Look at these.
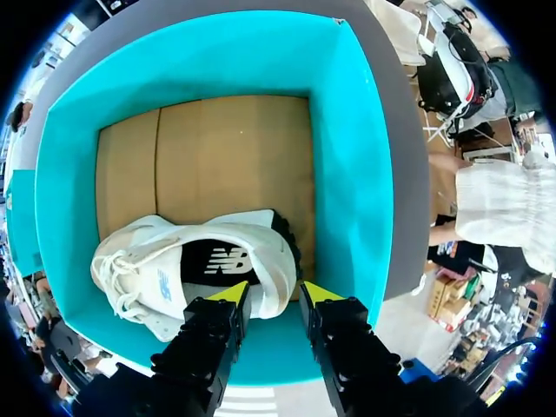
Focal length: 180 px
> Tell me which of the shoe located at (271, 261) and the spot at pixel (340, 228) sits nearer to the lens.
Comparing the shoe located at (271, 261) with the spot at pixel (340, 228), the nearer to the camera is the shoe located at (271, 261).
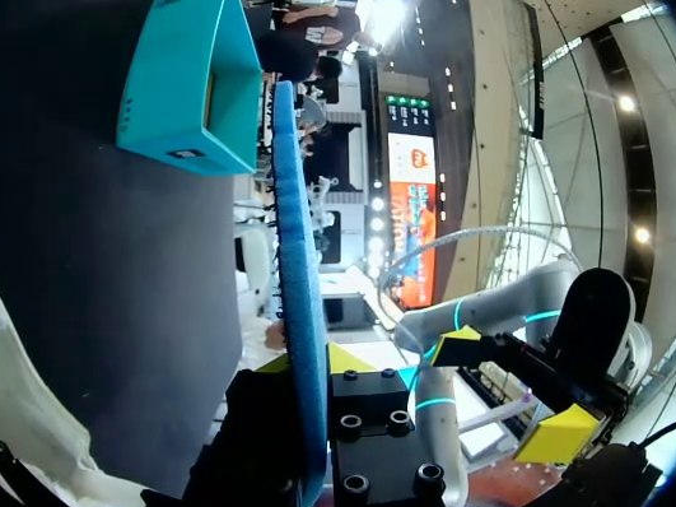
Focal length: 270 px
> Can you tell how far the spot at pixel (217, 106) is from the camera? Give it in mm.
The estimated depth of the spot at pixel (217, 106) from the camera is 575 mm.
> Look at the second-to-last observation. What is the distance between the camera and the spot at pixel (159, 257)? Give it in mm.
The spot at pixel (159, 257) appears at a camera distance of 115 mm.
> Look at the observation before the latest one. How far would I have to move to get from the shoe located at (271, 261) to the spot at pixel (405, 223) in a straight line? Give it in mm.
Between the shoe located at (271, 261) and the spot at pixel (405, 223), the distance is 252 mm.
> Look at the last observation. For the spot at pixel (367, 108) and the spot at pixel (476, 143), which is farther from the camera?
Of the two, the spot at pixel (367, 108) and the spot at pixel (476, 143), the farther is the spot at pixel (367, 108).
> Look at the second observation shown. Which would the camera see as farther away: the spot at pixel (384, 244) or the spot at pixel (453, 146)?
Of the spot at pixel (384, 244) and the spot at pixel (453, 146), the one sitting further away is the spot at pixel (384, 244).
